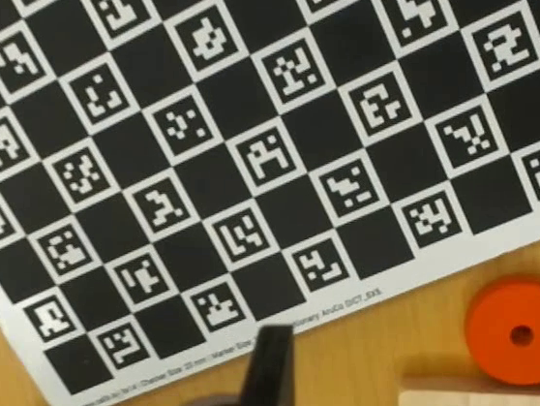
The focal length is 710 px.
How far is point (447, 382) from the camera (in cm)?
24.5
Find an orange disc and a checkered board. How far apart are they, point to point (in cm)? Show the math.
Orange disc: at (524, 327), depth ≈ 23.5 cm
Checkered board: at (235, 109), depth ≈ 22.1 cm
Gap in the image plane ≈ 11.6 cm
Depth gap = 23.5 - 22.1 = 1.4 cm
Total distance = sqrt(gap in the image plane^2 + depth gap^2) = sqrt(11.6^2 + 1.4^2) = 11.7 cm
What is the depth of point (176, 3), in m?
0.212
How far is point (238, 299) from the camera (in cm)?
24.3
